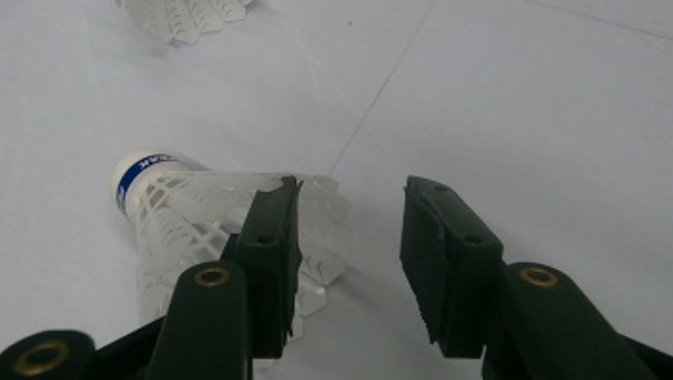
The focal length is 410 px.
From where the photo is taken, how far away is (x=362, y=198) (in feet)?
0.480

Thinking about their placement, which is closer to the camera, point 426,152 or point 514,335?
point 514,335

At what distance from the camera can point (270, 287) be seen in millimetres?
73

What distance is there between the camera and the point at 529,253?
0.440 feet

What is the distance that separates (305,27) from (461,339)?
0.149m

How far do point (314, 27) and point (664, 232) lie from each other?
0.149 metres

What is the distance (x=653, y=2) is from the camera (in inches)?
6.80

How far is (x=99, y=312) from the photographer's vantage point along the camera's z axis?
13.6cm

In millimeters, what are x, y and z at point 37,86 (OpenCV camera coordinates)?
(-135, -47, 180)

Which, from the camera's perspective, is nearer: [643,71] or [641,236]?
[641,236]

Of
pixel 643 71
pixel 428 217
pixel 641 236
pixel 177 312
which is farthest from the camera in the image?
pixel 643 71

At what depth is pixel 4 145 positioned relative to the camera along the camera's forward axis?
0.550 ft

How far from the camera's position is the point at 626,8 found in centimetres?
17.2

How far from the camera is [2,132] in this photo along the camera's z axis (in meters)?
0.171

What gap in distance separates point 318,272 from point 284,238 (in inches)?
2.35

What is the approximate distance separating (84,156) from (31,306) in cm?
6.0

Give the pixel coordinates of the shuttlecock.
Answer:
[192,230]

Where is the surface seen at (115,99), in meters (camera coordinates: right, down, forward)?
(-0.095, -0.039, 0.173)
